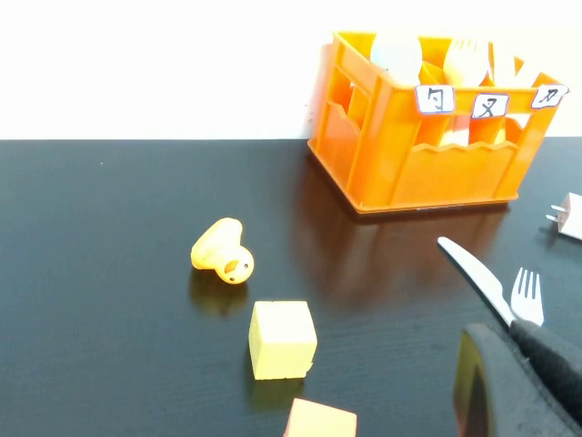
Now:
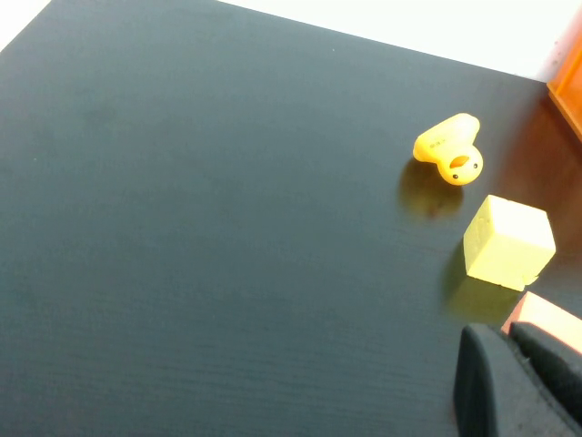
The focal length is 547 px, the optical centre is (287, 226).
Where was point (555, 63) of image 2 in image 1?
[310, 121]
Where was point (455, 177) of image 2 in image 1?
[231, 279]
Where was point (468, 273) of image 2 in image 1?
[256, 377]
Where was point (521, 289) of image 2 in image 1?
[304, 375]
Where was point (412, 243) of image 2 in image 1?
[202, 364]
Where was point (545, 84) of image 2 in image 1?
[307, 141]
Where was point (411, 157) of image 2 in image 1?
[192, 267]
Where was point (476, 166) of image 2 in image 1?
[246, 266]
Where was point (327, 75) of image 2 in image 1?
[100, 195]
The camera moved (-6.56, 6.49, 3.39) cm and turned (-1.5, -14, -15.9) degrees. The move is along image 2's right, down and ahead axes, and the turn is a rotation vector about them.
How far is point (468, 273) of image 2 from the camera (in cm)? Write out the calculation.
Same point in image 1: (256, 377)
Lens distortion: small
Corrected for the turn = (256, 377) rotated by (1.5, 14, 15.9) degrees = (350, 367)
Shift in x = 350 - 468 = -118 px
Pixels from centre = 350 - 287 = 63 px
Depth = (focal length * move right - pixels from centre * move ahead) / shift = (547 * (-6.56) - 63 * 3.39) / (-118) = (-3588.32 - 213.57) / (-118) = -3801.89 / (-118) = 32.2 cm
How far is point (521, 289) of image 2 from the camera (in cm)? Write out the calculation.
Same point in image 1: (304, 375)
Lens distortion: small
Corrected for the turn = (304, 375) rotated by (1.5, 14, 15.9) degrees = (398, 382)
Shift in x = 398 - 521 = -123 px
Pixels from centre = 398 - 287 = 111 px
Depth = (focal length * move right - pixels from centre * move ahead) / shift = (547 * (-6.56) - 111 * 3.39) / (-123) = (-3588.32 - 376.29) / (-123) = -3964.61 / (-123) = 32.2 cm
